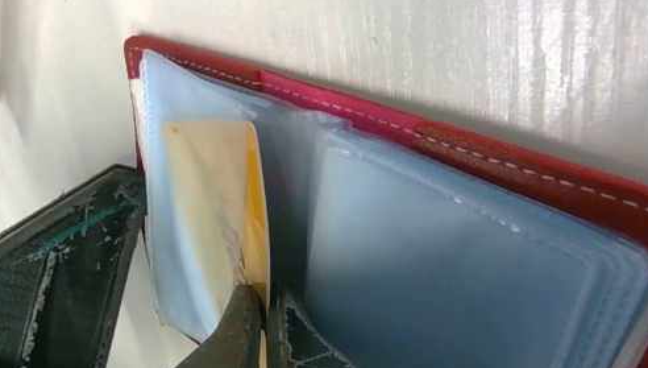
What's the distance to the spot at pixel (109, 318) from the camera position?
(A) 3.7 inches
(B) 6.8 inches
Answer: B
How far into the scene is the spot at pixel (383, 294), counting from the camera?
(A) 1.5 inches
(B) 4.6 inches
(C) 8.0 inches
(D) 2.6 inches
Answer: B
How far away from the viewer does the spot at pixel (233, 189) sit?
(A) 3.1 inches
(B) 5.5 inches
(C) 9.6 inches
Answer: B
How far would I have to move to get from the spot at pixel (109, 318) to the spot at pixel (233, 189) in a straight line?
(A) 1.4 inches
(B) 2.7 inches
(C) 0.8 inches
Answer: B
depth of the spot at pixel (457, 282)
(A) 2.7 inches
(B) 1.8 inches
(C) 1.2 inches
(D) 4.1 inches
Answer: D
